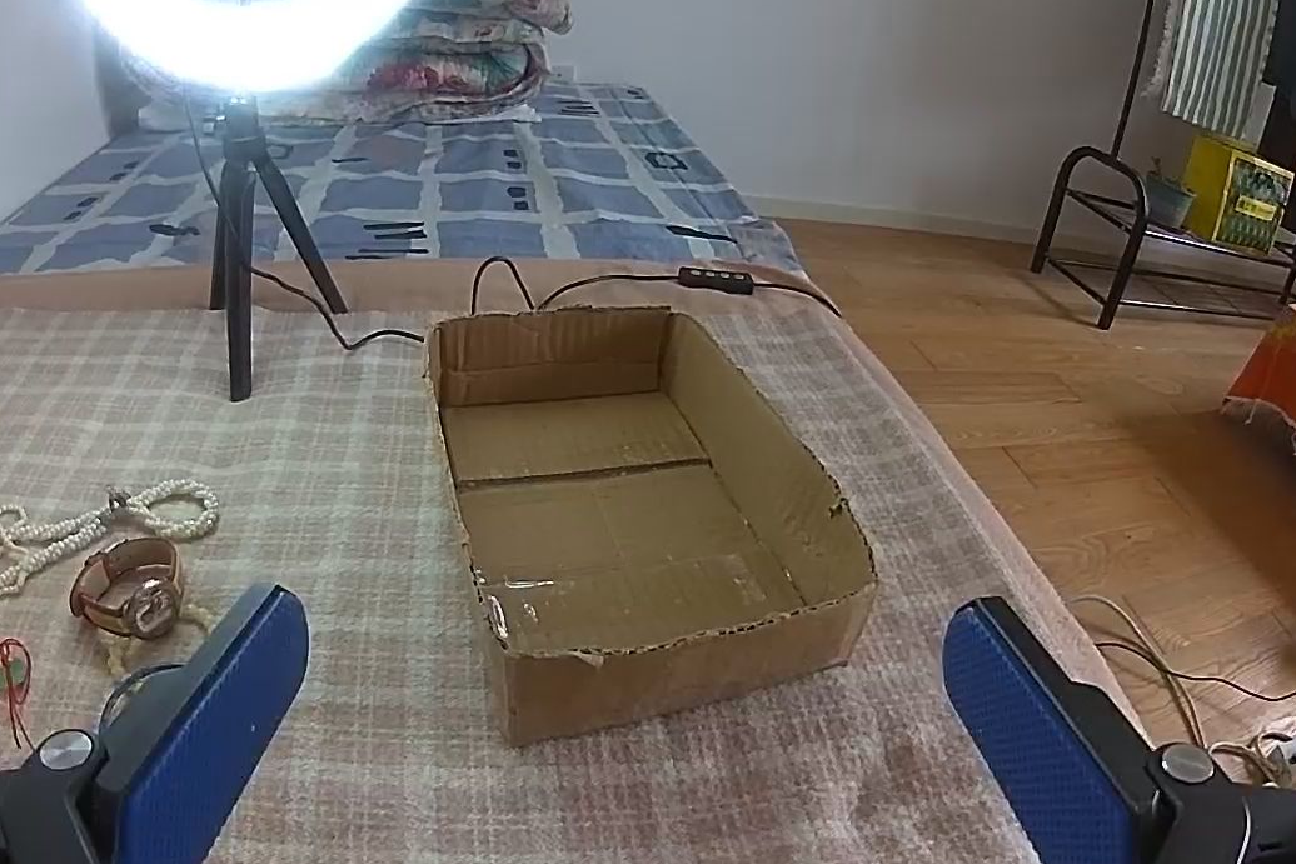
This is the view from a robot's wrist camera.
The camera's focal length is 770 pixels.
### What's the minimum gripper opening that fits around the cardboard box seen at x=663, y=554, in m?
approximately 0.19 m

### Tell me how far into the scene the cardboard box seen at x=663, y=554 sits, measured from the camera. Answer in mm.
approximately 391 mm

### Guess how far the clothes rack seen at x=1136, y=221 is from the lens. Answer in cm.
approximately 147 cm

